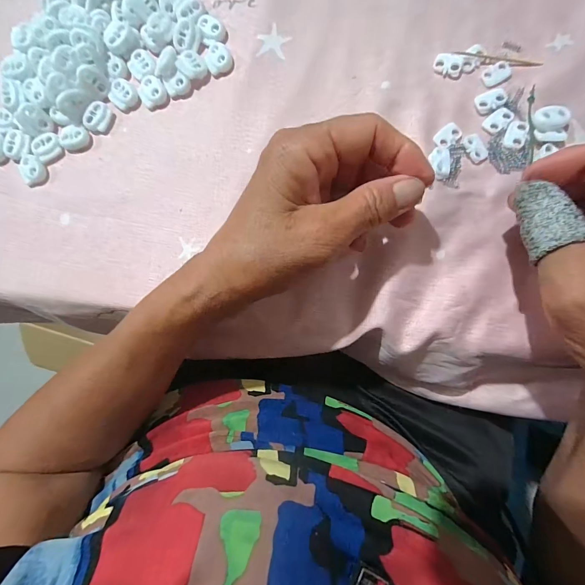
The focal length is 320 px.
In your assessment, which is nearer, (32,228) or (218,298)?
(218,298)

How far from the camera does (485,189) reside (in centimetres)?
20.9

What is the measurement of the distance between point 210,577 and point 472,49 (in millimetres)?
331

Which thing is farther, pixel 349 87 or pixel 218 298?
pixel 349 87

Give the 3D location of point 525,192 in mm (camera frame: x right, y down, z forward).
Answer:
(120, -51, 164)

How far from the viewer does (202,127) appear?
234 mm

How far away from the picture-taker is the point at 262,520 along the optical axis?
0.147 metres

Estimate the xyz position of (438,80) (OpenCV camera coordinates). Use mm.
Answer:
(100, -145, 217)

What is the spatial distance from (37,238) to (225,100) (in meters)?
0.173

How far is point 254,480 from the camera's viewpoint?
16.7 centimetres

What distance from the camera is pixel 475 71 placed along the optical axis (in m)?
0.215

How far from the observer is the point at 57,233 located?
0.236m

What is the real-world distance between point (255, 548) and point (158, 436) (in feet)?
0.397

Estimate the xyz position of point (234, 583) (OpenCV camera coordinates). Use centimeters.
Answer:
(-2.3, 11.7, 12.8)

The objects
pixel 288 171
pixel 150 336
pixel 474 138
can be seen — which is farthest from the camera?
pixel 474 138

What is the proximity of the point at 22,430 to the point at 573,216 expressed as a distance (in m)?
0.329

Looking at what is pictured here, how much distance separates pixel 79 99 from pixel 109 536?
27.7 centimetres

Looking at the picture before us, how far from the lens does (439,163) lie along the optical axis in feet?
0.677

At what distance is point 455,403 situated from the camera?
263 millimetres

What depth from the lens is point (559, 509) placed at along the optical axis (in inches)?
8.53

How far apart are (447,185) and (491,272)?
6.4 centimetres

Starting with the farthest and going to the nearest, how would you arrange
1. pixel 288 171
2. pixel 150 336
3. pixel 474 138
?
pixel 474 138 → pixel 150 336 → pixel 288 171

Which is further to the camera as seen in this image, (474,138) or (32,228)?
(32,228)
